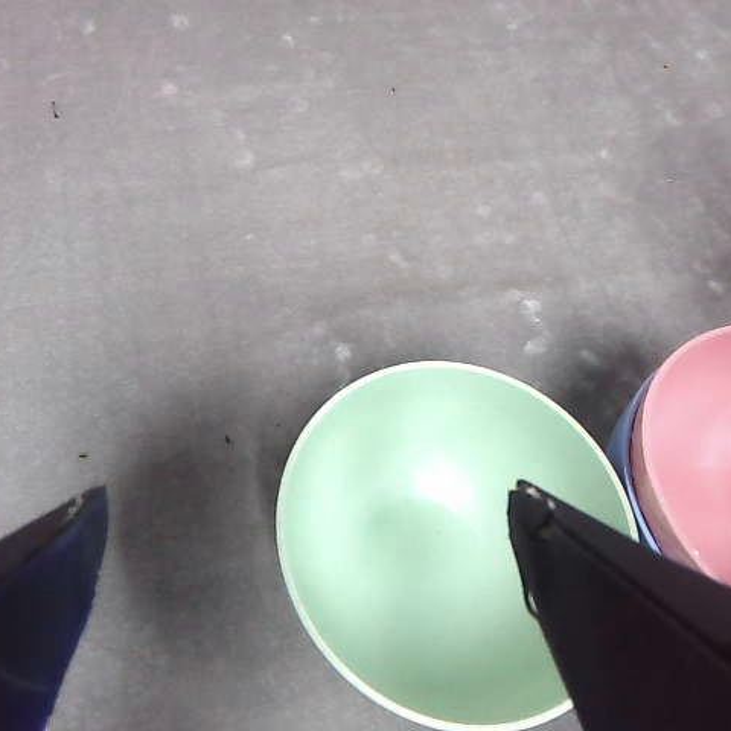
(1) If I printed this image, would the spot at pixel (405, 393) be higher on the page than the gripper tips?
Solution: yes
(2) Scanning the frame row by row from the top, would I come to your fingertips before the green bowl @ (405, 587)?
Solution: yes
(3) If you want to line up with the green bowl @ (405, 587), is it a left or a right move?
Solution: right
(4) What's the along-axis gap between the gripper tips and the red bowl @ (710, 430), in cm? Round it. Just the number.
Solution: 22
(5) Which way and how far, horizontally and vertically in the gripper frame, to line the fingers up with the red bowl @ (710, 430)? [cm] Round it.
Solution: right: 21 / down: 9
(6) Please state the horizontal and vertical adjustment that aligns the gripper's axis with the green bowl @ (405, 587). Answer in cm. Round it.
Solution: right: 5 / down: 14
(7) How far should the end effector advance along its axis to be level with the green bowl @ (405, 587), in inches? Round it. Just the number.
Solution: 6
